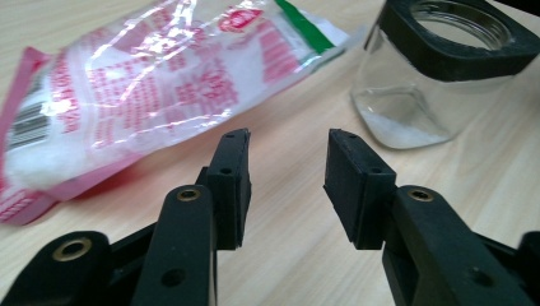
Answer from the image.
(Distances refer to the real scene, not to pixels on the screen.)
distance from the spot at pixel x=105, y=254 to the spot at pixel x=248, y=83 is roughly 0.113 meters
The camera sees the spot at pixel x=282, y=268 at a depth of 0.150 meters.
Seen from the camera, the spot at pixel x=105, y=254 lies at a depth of 0.056 meters.
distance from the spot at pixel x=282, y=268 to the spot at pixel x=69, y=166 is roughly 0.125 meters
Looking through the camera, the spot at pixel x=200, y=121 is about 0.147 meters away.
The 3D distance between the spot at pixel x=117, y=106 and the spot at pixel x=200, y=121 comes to 0.054 meters.
